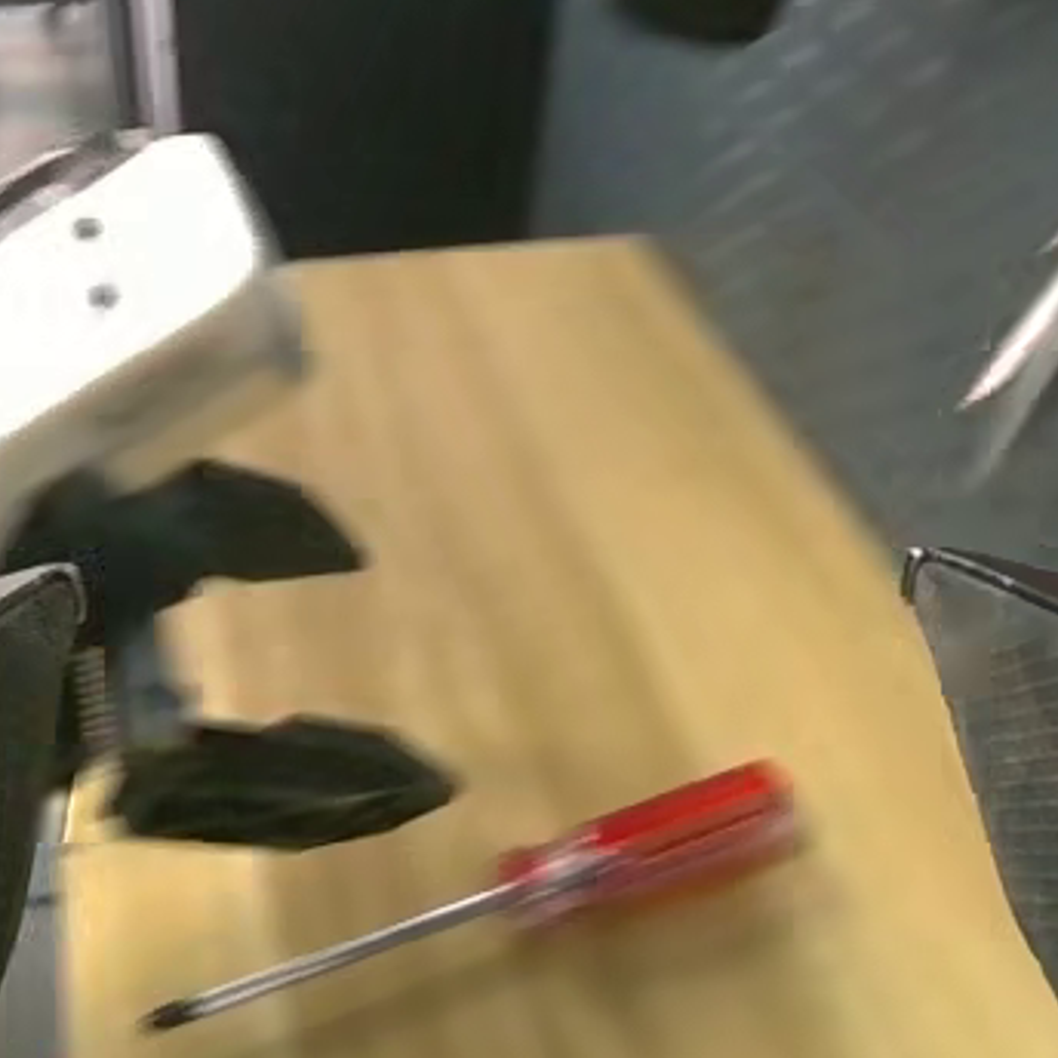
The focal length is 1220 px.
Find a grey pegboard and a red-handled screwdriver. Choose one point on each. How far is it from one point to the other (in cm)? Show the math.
Grey pegboard: at (853, 176), depth ≈ 40.6 cm
Red-handled screwdriver: at (718, 828), depth ≈ 30.9 cm
Difference across the image ≈ 20.6 cm
Depth difference = 40.6 − 30.9 = 9.7 cm
Straight-line distance = √(difference across the image² + depth difference²) = √(20.6² + 9.7²) = 22.8 cm
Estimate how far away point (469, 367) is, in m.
0.49
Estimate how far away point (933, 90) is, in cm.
36.0
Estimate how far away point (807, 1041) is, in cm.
28.5
